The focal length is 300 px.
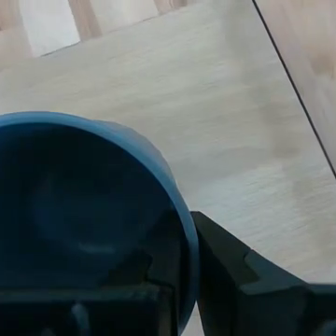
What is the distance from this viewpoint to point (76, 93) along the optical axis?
20.5 cm

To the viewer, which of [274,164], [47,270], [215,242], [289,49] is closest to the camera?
[215,242]

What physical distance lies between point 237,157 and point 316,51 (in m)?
0.135

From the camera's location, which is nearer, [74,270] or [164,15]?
[74,270]

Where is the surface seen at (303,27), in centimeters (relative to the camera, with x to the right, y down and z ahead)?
(11.5, -11.9, 26.0)

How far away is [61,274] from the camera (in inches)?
5.17

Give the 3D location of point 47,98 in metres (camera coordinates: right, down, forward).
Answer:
(-0.083, -0.048, 0.205)

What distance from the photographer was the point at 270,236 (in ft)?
0.611

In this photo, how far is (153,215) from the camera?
0.466 feet

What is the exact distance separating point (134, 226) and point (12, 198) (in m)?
0.056

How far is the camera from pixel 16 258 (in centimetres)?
12.4

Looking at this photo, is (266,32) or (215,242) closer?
(215,242)

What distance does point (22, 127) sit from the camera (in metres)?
0.088

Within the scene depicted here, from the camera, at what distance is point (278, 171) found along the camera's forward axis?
0.193 m

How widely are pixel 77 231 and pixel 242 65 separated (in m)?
0.150

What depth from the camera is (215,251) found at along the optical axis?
7.3 cm

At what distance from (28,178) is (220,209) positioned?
11.3cm
